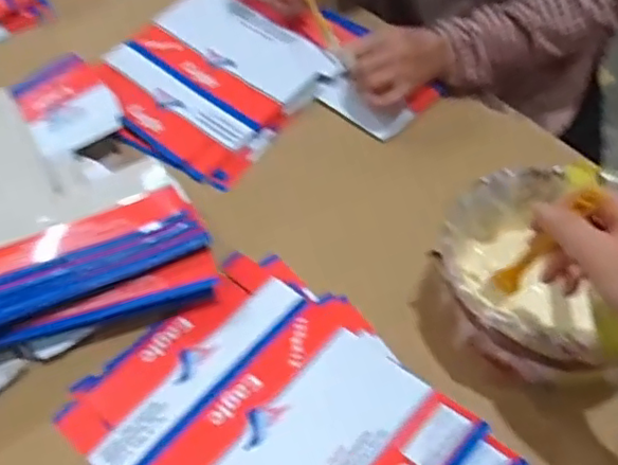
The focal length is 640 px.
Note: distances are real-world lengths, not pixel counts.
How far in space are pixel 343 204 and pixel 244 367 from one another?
0.335 metres

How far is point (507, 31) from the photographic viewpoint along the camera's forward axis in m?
0.752

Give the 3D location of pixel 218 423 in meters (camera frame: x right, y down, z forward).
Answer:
(-0.078, 0.164, 0.546)

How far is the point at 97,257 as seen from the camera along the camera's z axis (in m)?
0.609

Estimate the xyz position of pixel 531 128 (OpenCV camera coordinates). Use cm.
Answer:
(25.4, -11.9, 74.3)

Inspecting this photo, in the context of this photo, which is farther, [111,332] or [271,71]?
[271,71]

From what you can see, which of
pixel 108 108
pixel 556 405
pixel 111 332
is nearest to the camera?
pixel 556 405

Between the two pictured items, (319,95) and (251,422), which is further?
(319,95)

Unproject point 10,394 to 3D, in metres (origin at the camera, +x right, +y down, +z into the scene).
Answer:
(-0.271, 0.147, 0.567)

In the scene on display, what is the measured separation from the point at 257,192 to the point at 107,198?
0.249 meters

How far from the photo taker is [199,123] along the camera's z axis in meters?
0.759

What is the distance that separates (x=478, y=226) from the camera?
23.25 inches

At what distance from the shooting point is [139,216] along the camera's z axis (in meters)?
0.626

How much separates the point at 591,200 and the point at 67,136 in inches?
21.24

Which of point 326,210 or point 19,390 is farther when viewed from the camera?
point 326,210

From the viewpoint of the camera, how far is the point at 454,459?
0.506m

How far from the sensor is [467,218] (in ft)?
1.904

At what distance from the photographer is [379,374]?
0.561 meters

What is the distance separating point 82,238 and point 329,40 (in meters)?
0.390

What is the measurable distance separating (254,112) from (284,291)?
25.2 cm

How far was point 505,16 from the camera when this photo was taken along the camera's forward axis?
0.753m

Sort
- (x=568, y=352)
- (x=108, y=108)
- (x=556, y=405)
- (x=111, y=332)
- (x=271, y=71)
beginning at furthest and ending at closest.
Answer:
(x=271, y=71), (x=108, y=108), (x=111, y=332), (x=556, y=405), (x=568, y=352)

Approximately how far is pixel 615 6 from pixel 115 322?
0.646 metres
